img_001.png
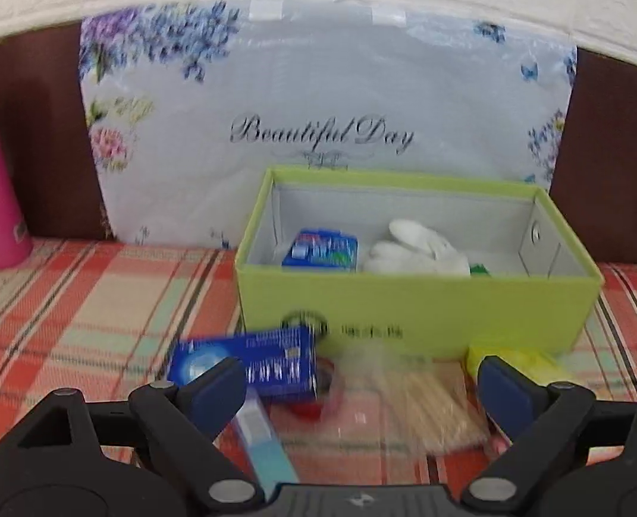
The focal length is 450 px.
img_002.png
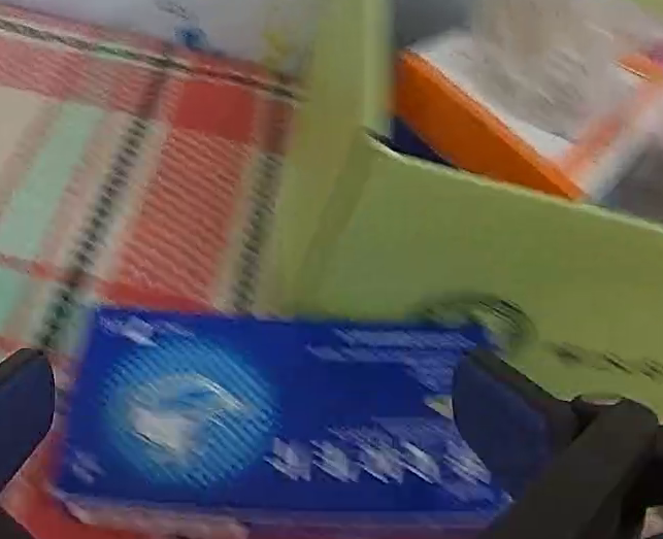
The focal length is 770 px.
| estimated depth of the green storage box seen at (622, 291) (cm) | 20 |
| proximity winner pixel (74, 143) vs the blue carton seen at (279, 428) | blue carton seen at (279, 428) |
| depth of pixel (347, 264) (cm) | 19 |
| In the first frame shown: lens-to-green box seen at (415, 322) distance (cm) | 32 |
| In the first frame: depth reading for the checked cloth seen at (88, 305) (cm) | 39 |
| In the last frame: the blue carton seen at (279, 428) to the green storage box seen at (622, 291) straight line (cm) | 10 |
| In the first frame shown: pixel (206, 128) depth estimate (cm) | 40 |
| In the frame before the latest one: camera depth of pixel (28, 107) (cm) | 40 |
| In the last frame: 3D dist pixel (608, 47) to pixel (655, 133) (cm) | 4 |
